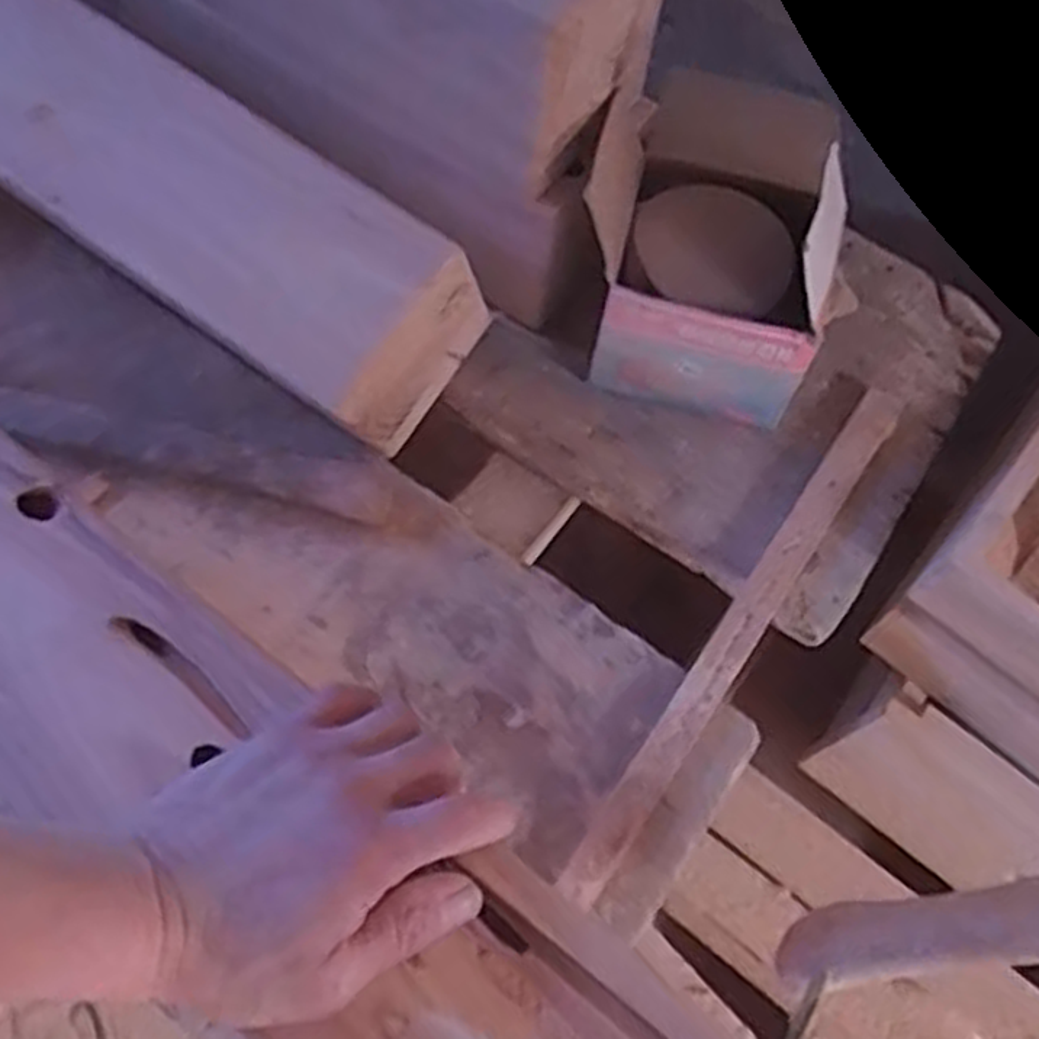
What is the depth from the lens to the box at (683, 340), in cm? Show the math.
Edges: (763, 85), (689, 408)
Actual span parallel to the image plane ≈ 20.6 cm
Apparent span = √((763 − 689)² + (408 − 85)²) = 331 px
Focal length ≈ 1050 px
Depth = focal length × actual span ÷ apparent span = 1050 × 20.6 ÷ 331 = 65.3 cm
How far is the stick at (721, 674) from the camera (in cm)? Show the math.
Edges: (887, 397), (569, 899)
Actual span parallel to the image plane ≈ 35.1 cm
Apparent span = √((887 − 569)² + (899 − 397)²) = 594 px
Depth = focal length × actual span ÷ apparent span = 1050 × 35.1 ÷ 594 = 62.0 cm
